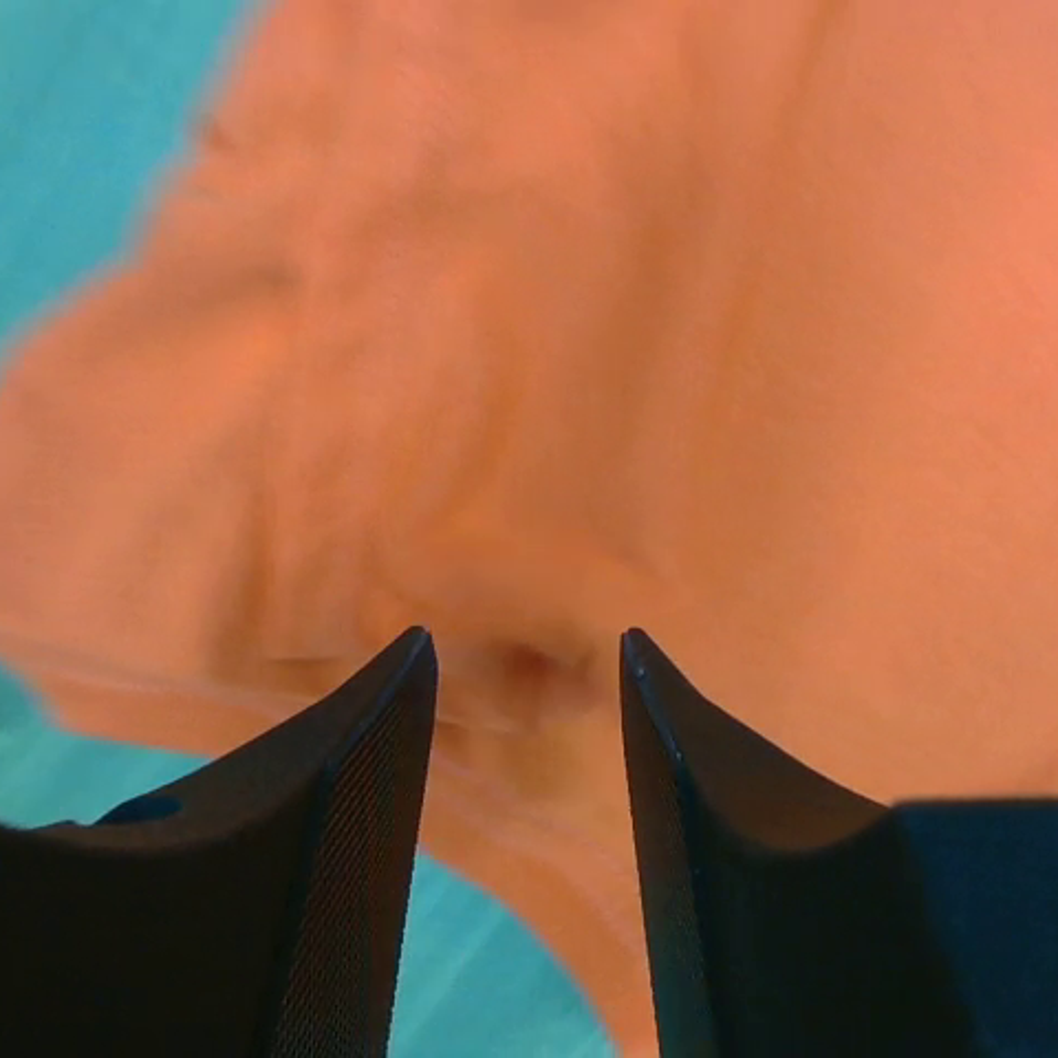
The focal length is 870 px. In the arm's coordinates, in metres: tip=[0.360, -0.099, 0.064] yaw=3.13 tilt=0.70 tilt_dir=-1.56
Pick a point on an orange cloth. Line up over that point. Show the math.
Orange cloth: at (774, 331)
Going straight down, the gripper lands at: (538, 570)
Gap right in the image: about 0.052 m
Gap up in the image: about 0.054 m
Image right, in the arm's axes = (cos(yaw), sin(yaw)) = (cos(3.13), sin(3.13)) = (-1.000, 0.012)
Image up, in the arm's axes = (-sin(yaw), cos(yaw)) = (-0.012, -1.000)
Move = gap right * image right + gap up * image up = 0.052 * (-1.000, 0.012) + 0.054 * (-0.012, -1.000) = (-0.053, -0.053) m
Target = tip + move = (0.360, -0.099) + (-0.053, -0.053) = (0.307, -0.152) m
Distance to move = sqrt((-0.053)^2 + (-0.053)^2) = 0.075 m
Lined up already (within 0.02 m)? 0.075 >= 0.02, so no
